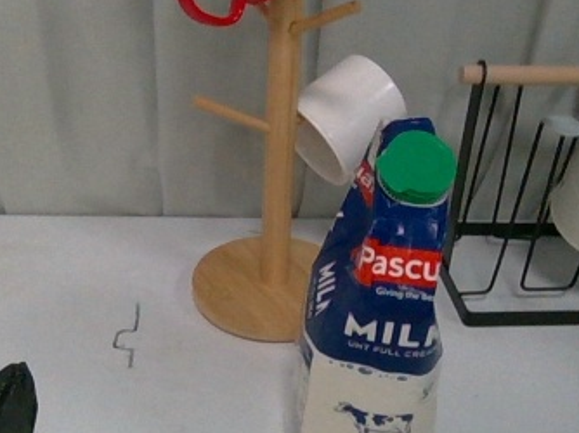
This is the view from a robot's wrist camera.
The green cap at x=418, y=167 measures 0.031m across.
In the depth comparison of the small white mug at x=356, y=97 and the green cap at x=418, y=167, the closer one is the green cap.
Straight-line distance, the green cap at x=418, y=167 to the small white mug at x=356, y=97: 0.194m.
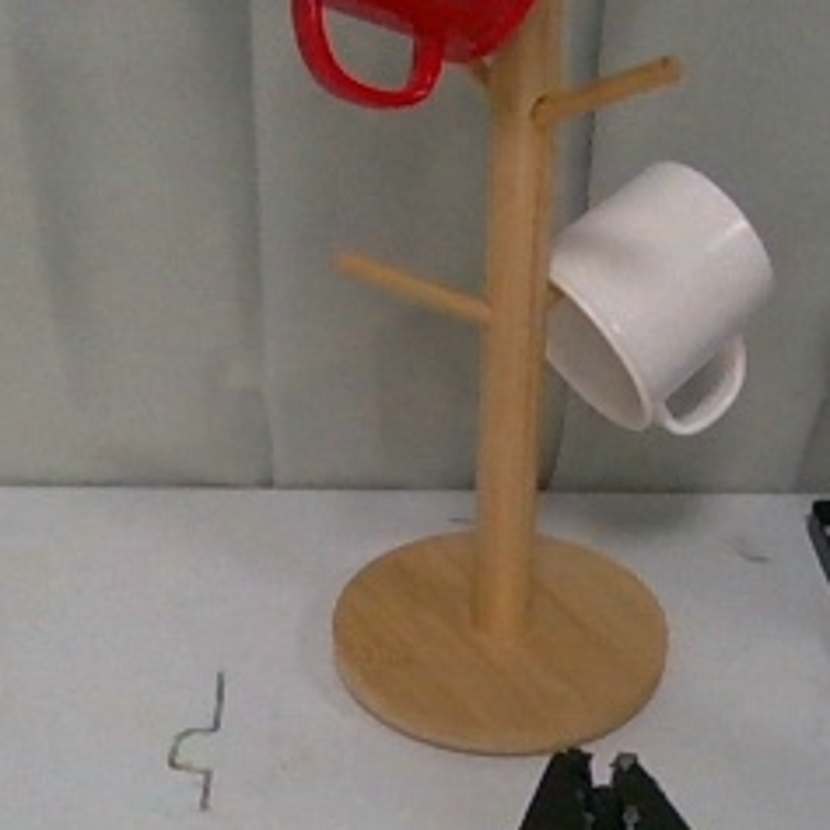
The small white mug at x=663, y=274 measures 0.084m across.
